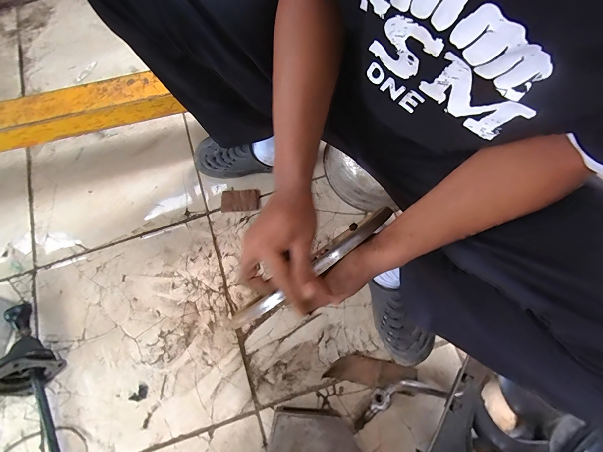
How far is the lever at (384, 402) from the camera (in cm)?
57.6
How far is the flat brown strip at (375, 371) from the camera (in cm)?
60.0
